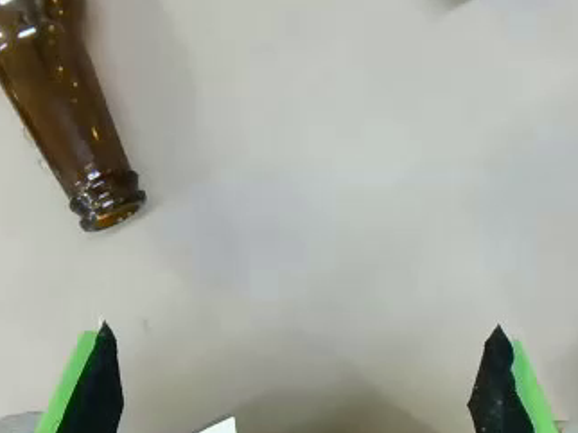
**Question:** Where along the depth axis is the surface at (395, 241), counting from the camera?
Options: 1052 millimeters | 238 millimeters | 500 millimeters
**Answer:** 238 millimeters

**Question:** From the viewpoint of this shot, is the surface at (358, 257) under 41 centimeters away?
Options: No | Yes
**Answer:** Yes

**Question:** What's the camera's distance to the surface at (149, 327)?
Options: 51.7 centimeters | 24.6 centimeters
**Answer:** 24.6 centimeters

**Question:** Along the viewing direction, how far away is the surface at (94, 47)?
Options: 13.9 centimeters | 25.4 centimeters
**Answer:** 25.4 centimeters

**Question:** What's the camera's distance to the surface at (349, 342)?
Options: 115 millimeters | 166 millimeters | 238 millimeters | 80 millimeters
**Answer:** 238 millimeters

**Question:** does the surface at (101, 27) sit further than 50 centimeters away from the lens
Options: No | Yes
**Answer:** No

